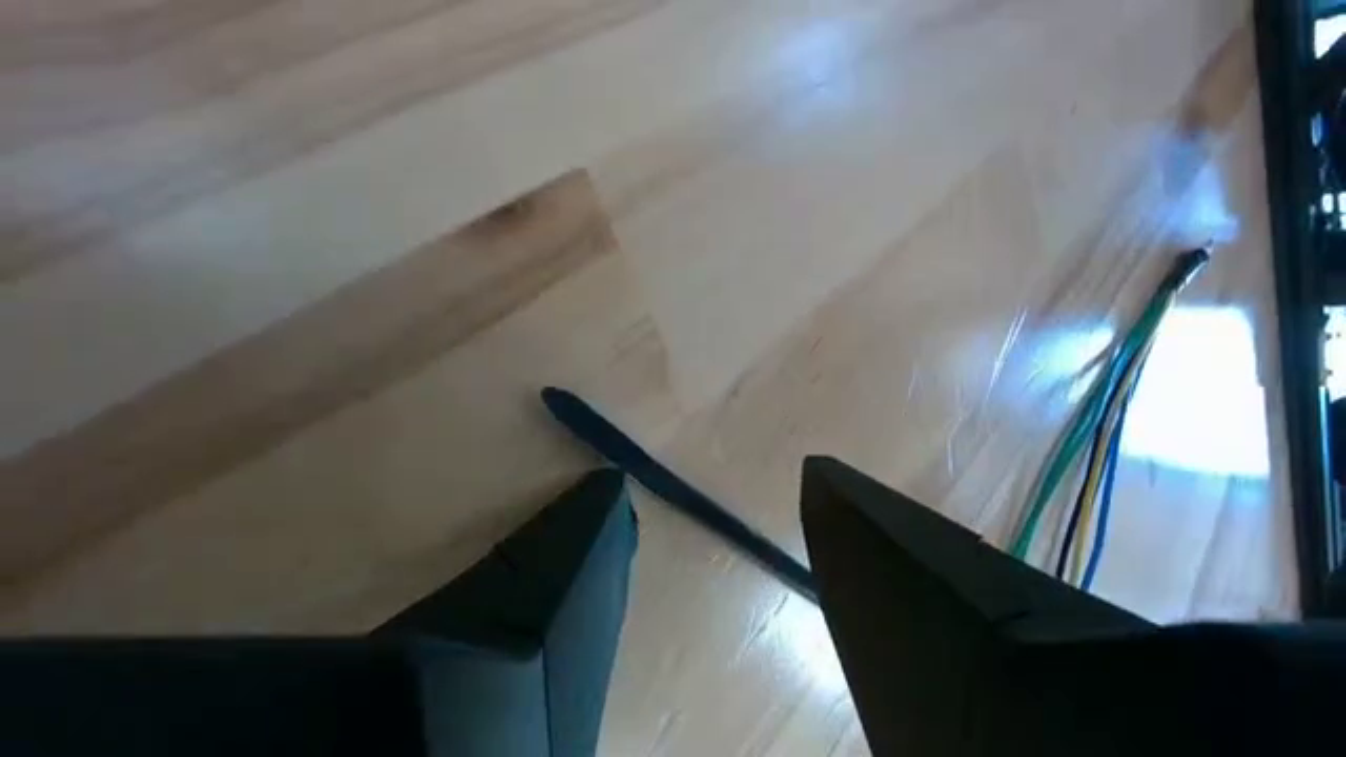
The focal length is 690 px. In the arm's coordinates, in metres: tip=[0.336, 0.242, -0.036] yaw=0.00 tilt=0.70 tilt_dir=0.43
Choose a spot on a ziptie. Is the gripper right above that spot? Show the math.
Ziptie: pixel (676, 490)
Spot straight below the gripper: (726, 492)
Gap right in the picture: about -0.010 m
Gap up in the picture: about 0.002 m
Picture right, in the arm's axes = (cos(yaw), sin(yaw)) = (cos(0.00), sin(0.00)) = (1.000, 0.000)
Picture up, in the arm's axes = (-sin(yaw), cos(yaw)) = (0.000, 1.000)
Move = gap right * picture right + gap up * picture up = -0.010 * (1.000, 0.000) + 0.002 * (0.000, 1.000) = (-0.010, 0.002) m
Target = tip + move = (0.336, 0.242) + (-0.010, 0.002) = (0.326, 0.244) m
Length of the move = sqrt((-0.010)^2 + 0.002^2) = 0.010 m
Lined up (within 0.02 m)? 0.010 < 0.02, so yes
